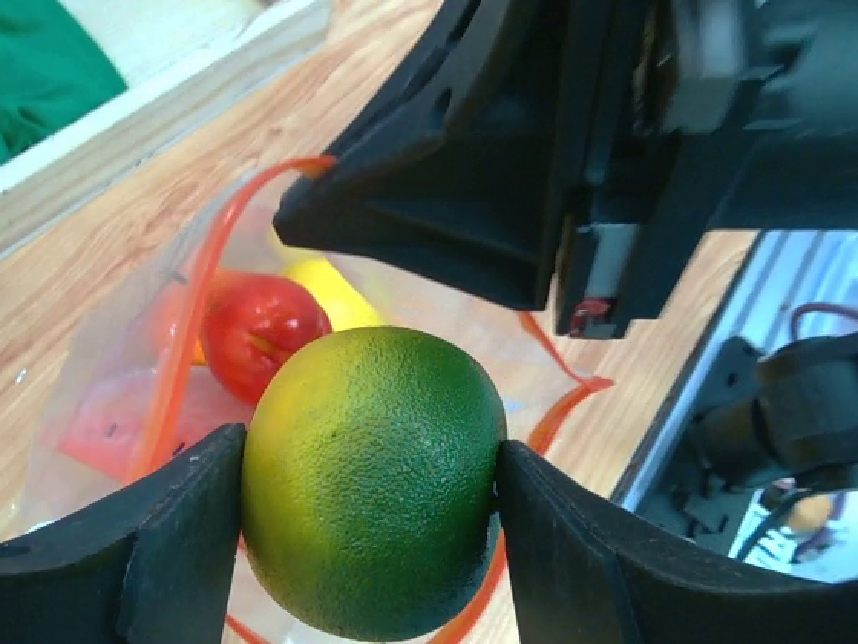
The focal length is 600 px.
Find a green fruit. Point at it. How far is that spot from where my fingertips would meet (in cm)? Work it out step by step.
Where the fingertips would meet: at (374, 448), depth: about 14.9 cm
Green fruit: at (379, 430), depth: about 12.1 cm
Forward = object depth - fingertip depth = 12.1 - 14.9 = -2.8 cm
Right of the fingertips: about 0.1 cm
Down from the fingertips: about -0.7 cm
Total distance = sqrt(forward^2 + right^2 + down^2) = sqrt((-2.8)^2 + 0.1^2 + (-0.7)^2) = 2.9 cm
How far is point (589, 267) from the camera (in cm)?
12.5
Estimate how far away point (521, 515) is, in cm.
12.1
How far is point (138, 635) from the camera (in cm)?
8.0
